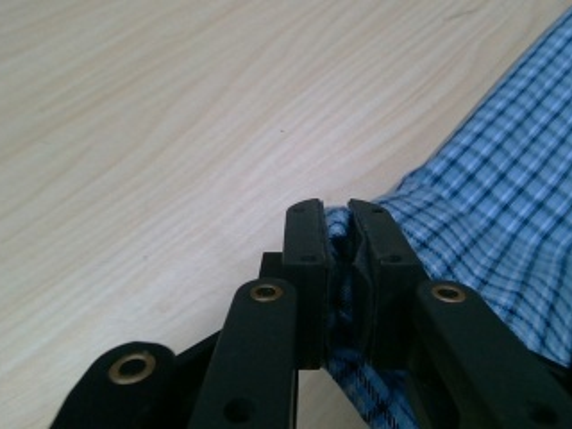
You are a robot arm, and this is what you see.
what is distance of the blue-and-white checked cotton garment at (549, 206) to the camera
Round it.
18 cm.
what is distance of the point at (92, 86) to the camera
Round it.
25 cm.
what is distance of the point at (399, 283) to the camera
Round it.
8 cm.
what is distance of the point at (326, 43) to the camera
Round it.
26 cm.
what is distance of the point at (465, 127) to the camera
Round it.
20 cm.
